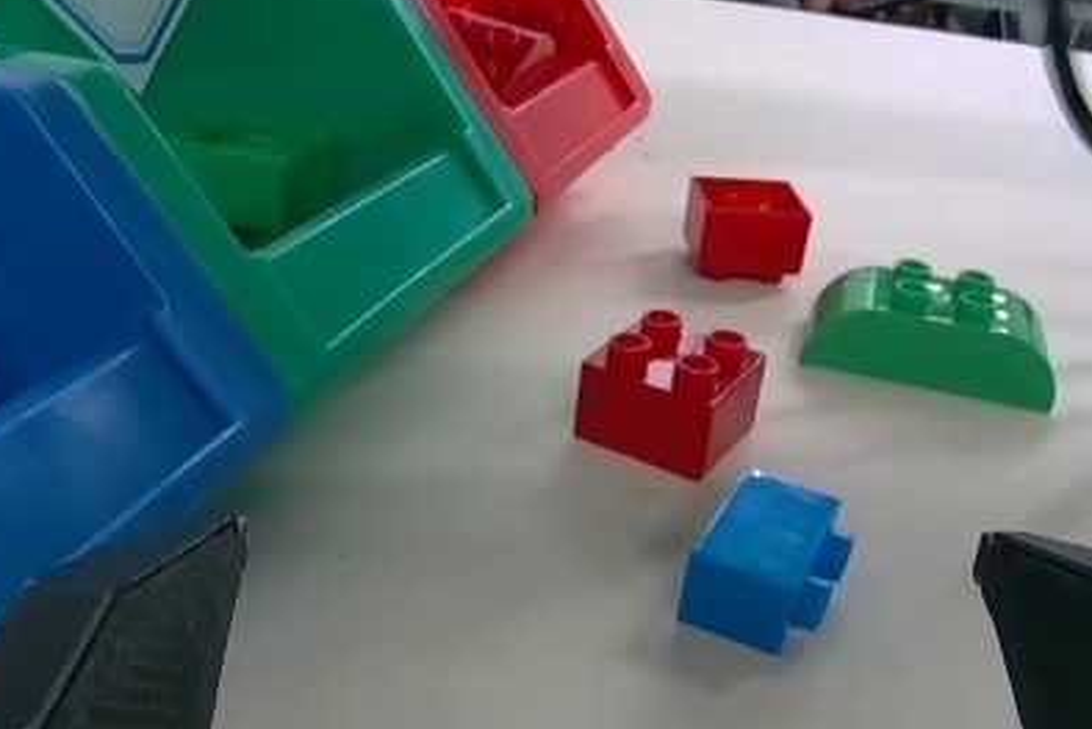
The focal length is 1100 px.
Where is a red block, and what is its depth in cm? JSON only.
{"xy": [669, 397], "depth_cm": 22.7}
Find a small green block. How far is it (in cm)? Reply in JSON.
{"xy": [904, 322], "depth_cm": 27.1}
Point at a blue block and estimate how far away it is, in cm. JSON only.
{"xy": [769, 564], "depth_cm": 18.2}
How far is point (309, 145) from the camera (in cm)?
26.8
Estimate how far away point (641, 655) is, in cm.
18.2
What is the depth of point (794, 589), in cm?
17.8
